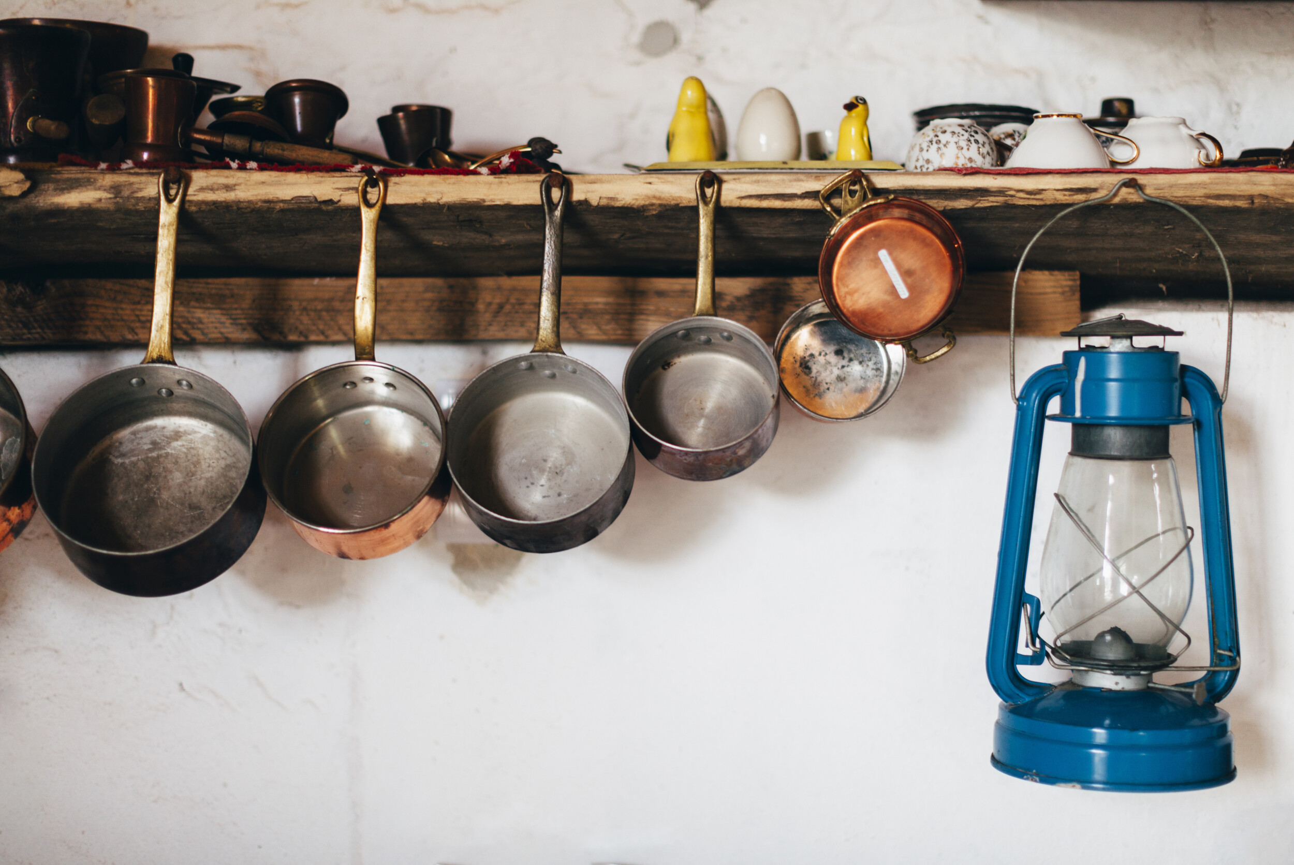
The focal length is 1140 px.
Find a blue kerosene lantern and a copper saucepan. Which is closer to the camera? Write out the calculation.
Blue kerosene lantern: at (1117, 577), depth ≈ 69.7 cm
Copper saucepan: at (358, 439), depth ≈ 79.5 cm
Compare the depths: 69.7 < 79.5
Closer to the camera: blue kerosene lantern
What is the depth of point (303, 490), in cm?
78.2
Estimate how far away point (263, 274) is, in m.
0.821
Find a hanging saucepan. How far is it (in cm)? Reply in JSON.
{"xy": [151, 461], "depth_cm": 78.0}
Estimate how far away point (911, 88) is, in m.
0.818
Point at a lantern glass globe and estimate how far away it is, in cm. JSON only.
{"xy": [1118, 563], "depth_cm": 69.9}
